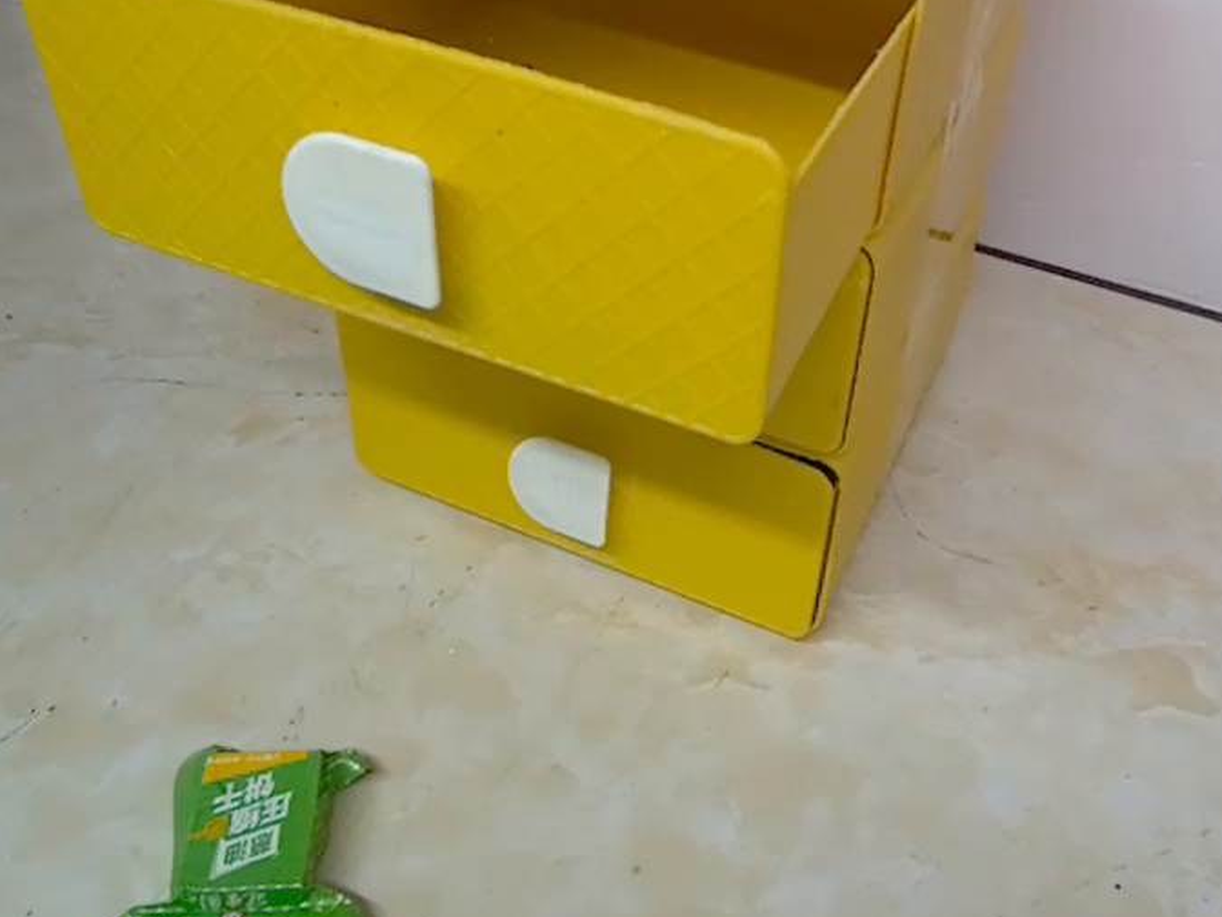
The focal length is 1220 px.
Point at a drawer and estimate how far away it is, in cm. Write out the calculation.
Pixel: (697, 513)
Edges: (350, 392), (825, 558)
Apparent size = sqrt((825 - 350)^2 + (558 - 392)^2) = 503 px
Real size ≈ 18.0 cm
Depth = focal length * real size / apparent size = 1220 * 18.0 / 503 = 43.7 cm
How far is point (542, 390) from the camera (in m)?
0.397
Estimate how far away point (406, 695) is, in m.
0.393
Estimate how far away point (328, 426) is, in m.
0.487
